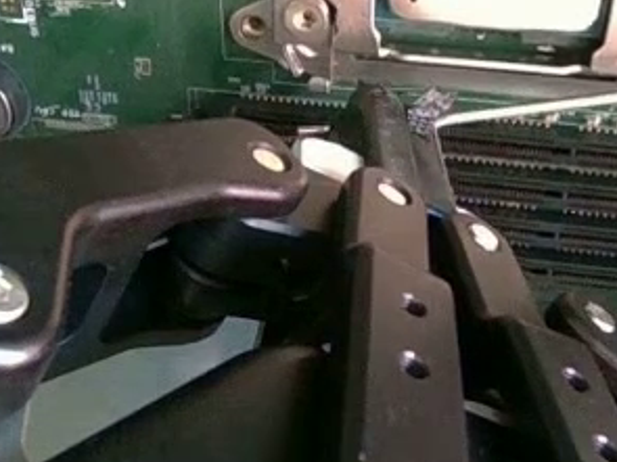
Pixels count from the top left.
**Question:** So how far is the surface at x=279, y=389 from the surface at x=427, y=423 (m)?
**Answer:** Somewhere around 0.016 m.

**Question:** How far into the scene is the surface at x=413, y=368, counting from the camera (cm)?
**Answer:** The surface at x=413, y=368 sits about 8.5 cm away.

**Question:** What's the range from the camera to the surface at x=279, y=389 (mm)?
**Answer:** It's 84 mm away.

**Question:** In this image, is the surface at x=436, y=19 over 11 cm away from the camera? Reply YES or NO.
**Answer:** YES.

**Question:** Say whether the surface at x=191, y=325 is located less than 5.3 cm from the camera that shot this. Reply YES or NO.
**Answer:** NO.

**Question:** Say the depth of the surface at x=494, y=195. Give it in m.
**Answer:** It's 0.177 m away.

